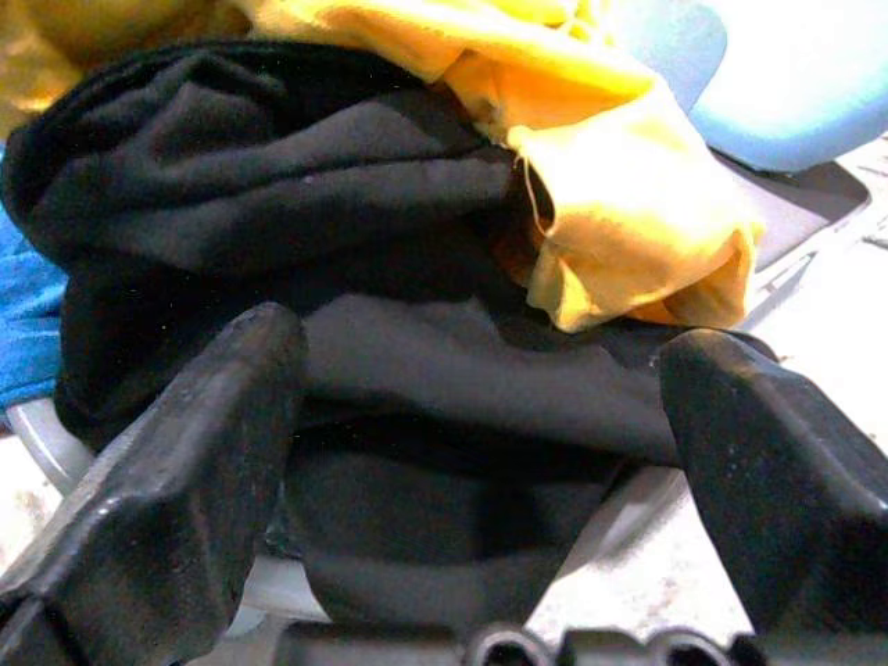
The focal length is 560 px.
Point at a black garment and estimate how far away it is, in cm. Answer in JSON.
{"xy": [204, 183], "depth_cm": 13.2}
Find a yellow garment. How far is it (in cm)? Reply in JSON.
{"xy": [648, 236], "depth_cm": 16.9}
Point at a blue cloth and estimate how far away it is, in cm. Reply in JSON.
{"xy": [32, 283], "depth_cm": 20.5}
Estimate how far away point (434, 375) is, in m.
0.16
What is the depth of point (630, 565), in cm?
80.6
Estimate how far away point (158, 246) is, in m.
0.13
